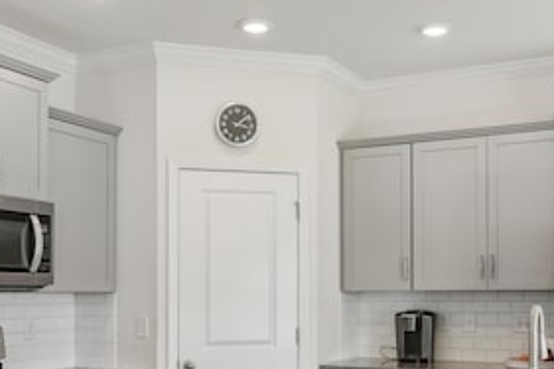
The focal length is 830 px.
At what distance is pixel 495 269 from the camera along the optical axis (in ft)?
15.7

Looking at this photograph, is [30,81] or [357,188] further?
[357,188]

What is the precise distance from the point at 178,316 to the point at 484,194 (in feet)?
6.30

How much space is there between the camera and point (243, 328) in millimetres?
4793

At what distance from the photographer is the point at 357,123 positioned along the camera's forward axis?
5639 mm

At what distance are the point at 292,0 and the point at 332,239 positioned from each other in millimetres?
1688

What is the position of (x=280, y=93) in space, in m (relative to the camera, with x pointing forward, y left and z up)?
(5.04, -0.03, 0.54)

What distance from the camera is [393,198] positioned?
5.15 m

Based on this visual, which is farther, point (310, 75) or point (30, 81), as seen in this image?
point (310, 75)

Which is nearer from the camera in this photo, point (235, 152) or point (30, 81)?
point (30, 81)

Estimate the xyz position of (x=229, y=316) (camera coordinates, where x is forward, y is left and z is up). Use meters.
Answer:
(4.77, 0.28, -0.77)

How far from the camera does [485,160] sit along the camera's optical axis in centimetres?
488

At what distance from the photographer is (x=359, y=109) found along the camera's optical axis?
5.67 meters

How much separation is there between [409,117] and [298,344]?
1700mm

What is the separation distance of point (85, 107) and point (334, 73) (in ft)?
5.03

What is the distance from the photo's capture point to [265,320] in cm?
484

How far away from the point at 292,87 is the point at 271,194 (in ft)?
2.17

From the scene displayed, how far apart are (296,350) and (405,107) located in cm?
179

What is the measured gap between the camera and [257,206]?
4905mm

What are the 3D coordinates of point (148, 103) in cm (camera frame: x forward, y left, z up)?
(483, 73, 46)

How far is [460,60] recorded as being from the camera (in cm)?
511
